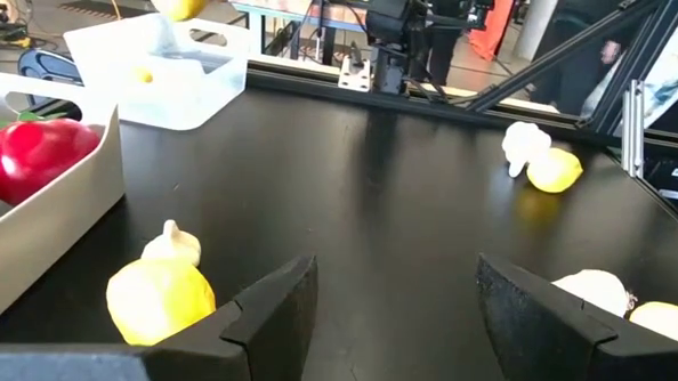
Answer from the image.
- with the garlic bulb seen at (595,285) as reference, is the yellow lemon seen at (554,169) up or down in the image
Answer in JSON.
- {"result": "up"}
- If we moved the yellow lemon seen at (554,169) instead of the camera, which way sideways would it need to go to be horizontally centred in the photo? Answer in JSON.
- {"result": "left"}
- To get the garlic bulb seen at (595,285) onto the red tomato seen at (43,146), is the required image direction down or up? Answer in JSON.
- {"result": "up"}
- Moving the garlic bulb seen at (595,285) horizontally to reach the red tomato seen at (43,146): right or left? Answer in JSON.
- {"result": "left"}
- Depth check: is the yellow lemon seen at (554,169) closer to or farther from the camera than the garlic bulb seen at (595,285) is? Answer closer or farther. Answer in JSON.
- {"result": "farther"}
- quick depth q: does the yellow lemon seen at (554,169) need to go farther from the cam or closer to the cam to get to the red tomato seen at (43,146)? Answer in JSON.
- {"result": "closer"}
